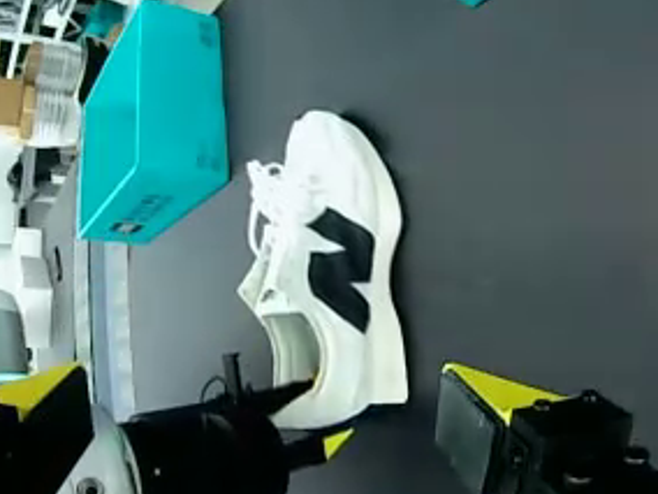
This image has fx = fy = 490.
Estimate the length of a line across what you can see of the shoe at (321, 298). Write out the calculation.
Physical size ≈ 27.1 cm
Edge pixels: (316, 112), (326, 427)
Apparent size = √((326 - 316)² + (427 - 112)²) = 315 px
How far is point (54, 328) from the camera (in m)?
1.91
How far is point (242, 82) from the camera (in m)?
0.69
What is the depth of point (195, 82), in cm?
70.9
